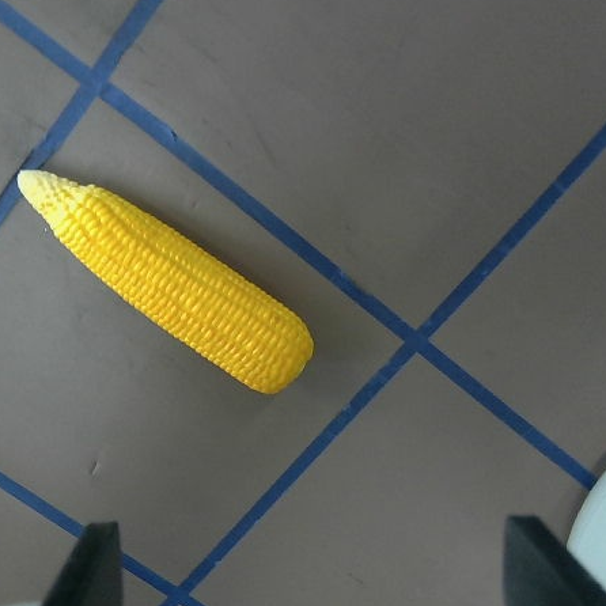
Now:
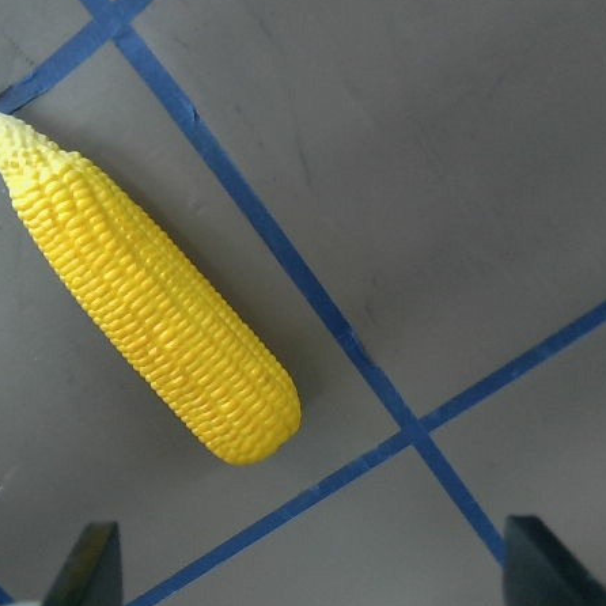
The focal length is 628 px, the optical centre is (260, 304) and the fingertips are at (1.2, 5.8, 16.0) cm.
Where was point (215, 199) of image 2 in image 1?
[205, 194]
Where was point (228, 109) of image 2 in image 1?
[198, 123]
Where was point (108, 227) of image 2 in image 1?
[127, 232]
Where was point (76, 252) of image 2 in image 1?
[109, 255]
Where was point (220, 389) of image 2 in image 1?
[242, 333]
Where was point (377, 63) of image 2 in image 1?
[301, 58]
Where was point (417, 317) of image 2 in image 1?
[390, 247]
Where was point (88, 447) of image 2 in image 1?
[159, 415]
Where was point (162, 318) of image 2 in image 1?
[184, 289]
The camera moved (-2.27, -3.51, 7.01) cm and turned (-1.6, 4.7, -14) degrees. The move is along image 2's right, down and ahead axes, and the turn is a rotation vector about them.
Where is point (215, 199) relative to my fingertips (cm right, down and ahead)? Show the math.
In image 1: (205, 194)
Lens distortion: small
Without the rotation = (205, 194) rotated by (1.6, -4.7, 14) degrees = (184, 158)
Parallax in y = 158 - 199 = -41 px
Pixels from centre = 158 - 304 = -146 px
Depth = (focal length × move down - pixels from centre × move ahead) / parallax = (628 × (-3.51) - (-146) × 7.01) / (-41) = (-2204.28 - (-1023.46)) / (-41) = -1180.82 / (-41) = 28.8 cm
Right of the camera = (x - centre x) × depth / focal length = (215 - 260) × 28.8 / 628 = -2.1 cm
Down from the camera = (y - centre y) × depth / focal length = (199 - 304) × 28.8 / 628 = -4.8 cm
From the fingertips = (right, down, depth) - fingertips = (-2.1, -4.8, 28.8) - (1.2, 5.8, 16.0) = (-3.3, -10.6, 12.8) cm
Between the fingers? no
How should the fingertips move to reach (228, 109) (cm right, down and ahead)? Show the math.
In image 1: (198, 123)
Lens distortion: small
Without the rotation = (198, 123) rotated by (1.6, -4.7, 14) degrees = (194, 86)
Parallax in x = 194 - 228 = -34 px
Pixels from centre = 194 - 260 = -66 px
Depth = (focal length × move right - pixels from centre × move ahead) / parallax = (628 × (-2.27) - (-66) × 7.01) / (-34) = (-1425.56 - (-462.66)) / (-34) = -962.9 / (-34) = 28.3 cm
Right of the camera = (x - centre x) × depth / focal length = (228 - 260) × 28.3 / 628 = -1.4 cm
Down from the camera = (y - centre y) × depth / focal length = (109 - 304) × 28.3 / 628 = -8.8 cm
From the fingertips = (right, down, depth) - fingertips = (-1.4, -8.8, 28.3) - (1.2, 5.8, 16.0) = (-2.6, -14.6, 12.3) cm
Between the fingers? no
